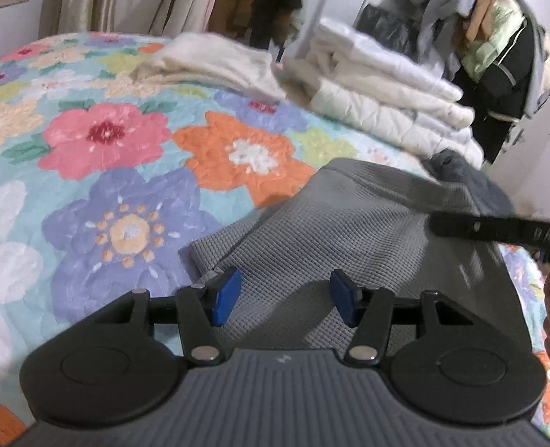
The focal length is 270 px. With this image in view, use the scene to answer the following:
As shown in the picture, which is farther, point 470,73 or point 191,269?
point 470,73

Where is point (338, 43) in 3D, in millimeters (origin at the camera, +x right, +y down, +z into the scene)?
(124, -352, 433)

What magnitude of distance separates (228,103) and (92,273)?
12.49 inches

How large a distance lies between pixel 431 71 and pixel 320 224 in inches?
54.71

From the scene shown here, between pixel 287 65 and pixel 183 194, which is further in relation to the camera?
pixel 287 65

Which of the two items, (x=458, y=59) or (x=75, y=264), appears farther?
(x=458, y=59)

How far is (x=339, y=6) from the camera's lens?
1.054 m

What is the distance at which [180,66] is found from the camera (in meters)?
0.375

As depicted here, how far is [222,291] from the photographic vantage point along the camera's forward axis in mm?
105

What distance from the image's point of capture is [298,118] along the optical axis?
42.5cm

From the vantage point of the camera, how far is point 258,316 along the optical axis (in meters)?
0.138

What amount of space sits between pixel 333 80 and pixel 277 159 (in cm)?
26.5

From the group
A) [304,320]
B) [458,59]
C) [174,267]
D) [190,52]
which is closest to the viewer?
[304,320]

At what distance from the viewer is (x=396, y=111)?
488 mm

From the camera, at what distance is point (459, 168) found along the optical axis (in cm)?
43.7

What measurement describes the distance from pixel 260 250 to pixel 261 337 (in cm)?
5.2

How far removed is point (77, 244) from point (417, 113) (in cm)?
61.6

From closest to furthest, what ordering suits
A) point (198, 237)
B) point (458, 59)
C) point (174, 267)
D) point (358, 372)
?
point (358, 372) < point (174, 267) < point (198, 237) < point (458, 59)

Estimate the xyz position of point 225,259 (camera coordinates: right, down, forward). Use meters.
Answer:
(-0.030, 0.022, 0.159)

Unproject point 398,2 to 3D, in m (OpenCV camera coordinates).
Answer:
(0.672, -1.207, 0.982)

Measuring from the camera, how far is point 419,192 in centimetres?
18.9

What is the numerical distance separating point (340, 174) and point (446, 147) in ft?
1.548

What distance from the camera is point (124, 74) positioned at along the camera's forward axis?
0.365m
